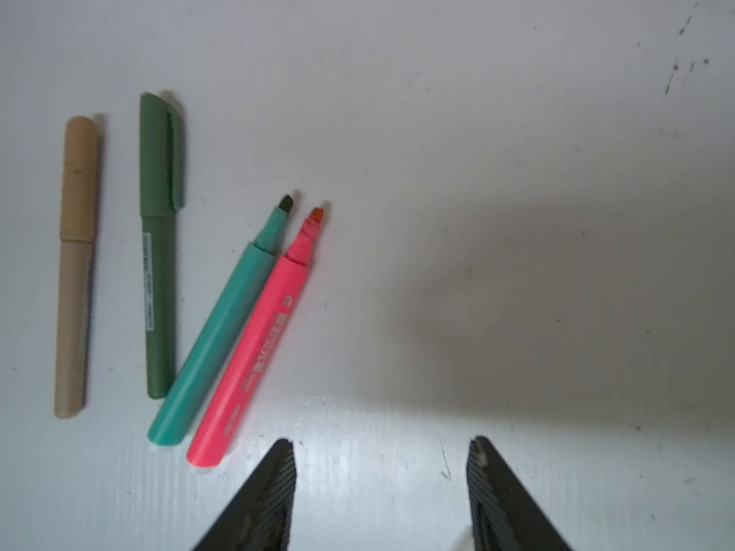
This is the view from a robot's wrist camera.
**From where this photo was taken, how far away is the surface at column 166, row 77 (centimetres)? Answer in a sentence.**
The surface at column 166, row 77 lies at roughly 18.5 centimetres from the camera.

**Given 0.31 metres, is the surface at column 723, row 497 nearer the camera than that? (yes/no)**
Yes.

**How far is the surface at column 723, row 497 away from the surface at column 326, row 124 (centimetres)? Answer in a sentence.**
Measured in 3D, the distance from the surface at column 723, row 497 to the surface at column 326, row 124 is 23.2 centimetres.

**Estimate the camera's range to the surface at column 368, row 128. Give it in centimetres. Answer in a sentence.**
From the viewpoint of this photo, the surface at column 368, row 128 is 16.9 centimetres away.

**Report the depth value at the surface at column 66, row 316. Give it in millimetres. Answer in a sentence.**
Relative to the camera, the surface at column 66, row 316 sits at a depth of 174 millimetres.

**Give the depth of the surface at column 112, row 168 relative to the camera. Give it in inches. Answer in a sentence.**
Measured from the camera, the surface at column 112, row 168 is 7.3 inches away.

